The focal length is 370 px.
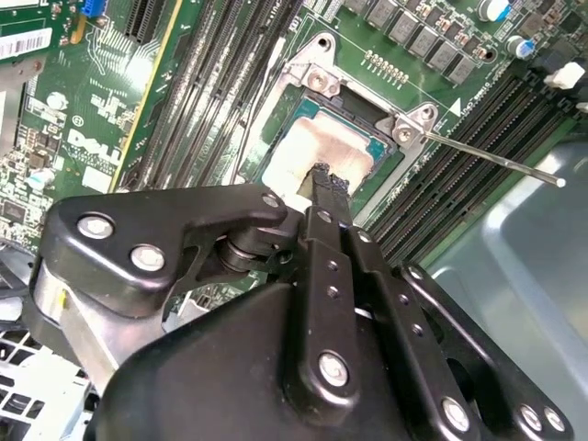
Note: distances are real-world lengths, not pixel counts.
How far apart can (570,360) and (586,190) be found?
0.073 m

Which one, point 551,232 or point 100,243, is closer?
point 100,243

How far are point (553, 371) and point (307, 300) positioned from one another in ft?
0.376

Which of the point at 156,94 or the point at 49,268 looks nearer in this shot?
the point at 49,268

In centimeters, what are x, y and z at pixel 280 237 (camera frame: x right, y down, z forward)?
(-0.4, 0.6, 10.9)

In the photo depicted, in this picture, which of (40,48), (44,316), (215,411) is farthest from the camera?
(40,48)

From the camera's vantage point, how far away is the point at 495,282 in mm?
171

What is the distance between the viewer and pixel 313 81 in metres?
0.154

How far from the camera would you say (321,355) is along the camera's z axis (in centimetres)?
6.3

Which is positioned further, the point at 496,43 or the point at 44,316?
the point at 496,43

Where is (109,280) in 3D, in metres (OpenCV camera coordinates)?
(-0.032, 0.011, 0.064)

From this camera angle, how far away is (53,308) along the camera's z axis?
0.072 metres

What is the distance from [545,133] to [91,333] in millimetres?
190

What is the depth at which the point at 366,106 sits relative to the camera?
162mm

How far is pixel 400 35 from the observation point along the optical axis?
142 millimetres

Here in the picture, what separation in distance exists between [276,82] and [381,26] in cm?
4.8

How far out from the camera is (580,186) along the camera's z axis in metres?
0.158

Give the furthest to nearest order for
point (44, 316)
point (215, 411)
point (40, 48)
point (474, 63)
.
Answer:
point (474, 63) → point (40, 48) → point (44, 316) → point (215, 411)

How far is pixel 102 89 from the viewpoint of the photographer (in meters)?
0.163

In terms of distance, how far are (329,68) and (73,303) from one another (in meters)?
0.130

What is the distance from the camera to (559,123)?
0.161 meters

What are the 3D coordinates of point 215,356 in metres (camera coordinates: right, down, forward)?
(-0.013, 0.023, 0.060)

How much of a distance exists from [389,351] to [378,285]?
20mm
